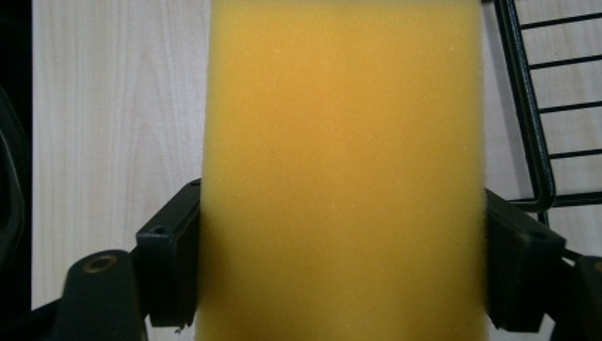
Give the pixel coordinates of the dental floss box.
I can't spot any dental floss box.
